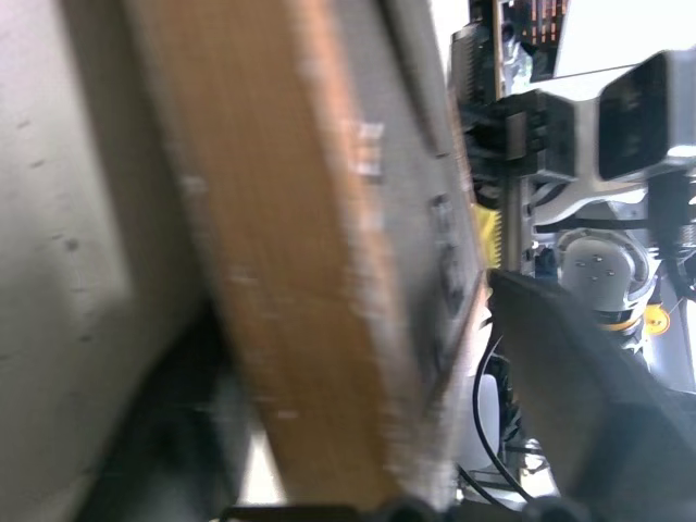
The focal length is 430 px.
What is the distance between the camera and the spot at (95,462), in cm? About 6.3 cm
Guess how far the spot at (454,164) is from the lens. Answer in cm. About 13.1 cm
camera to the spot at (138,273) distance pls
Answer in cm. About 7.1 cm
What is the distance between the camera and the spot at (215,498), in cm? About 7.0 cm
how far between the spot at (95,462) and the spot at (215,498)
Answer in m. About 0.020 m
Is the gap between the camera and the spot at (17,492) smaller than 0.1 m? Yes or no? Yes
